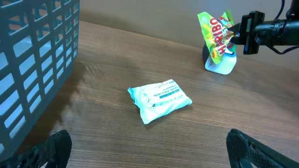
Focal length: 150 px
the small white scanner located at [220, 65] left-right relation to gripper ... right
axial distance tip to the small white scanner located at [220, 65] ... 38 centimeters
